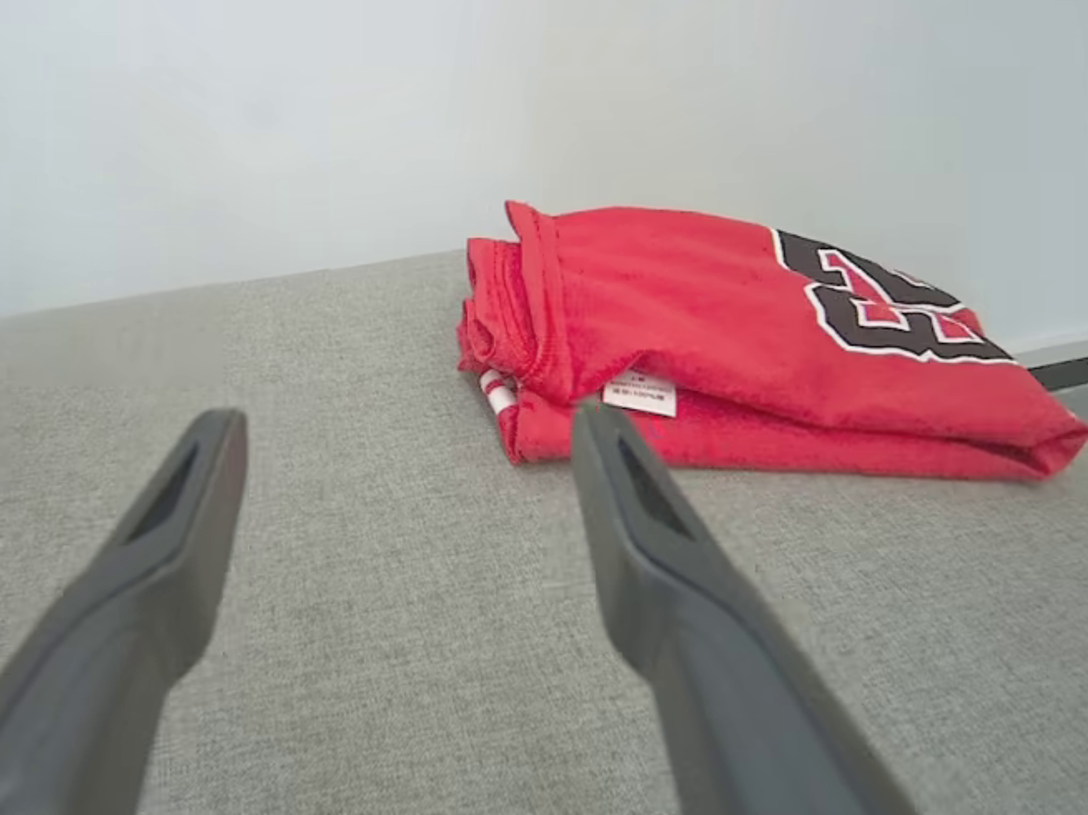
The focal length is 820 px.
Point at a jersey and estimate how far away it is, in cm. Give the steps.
Pixel: (754, 346)
Edges: (458, 330), (1003, 350)
Apparent span = √((1003 - 458)² + (350 - 330)²) = 545 px
Physical span ≈ 20.6 cm
Distance from the camera = focal length × physical span / apparent span = 820 × 20.6 / 545 = 31.0 cm
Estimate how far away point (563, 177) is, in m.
0.642
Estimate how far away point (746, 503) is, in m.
0.264
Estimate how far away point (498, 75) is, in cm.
59.5
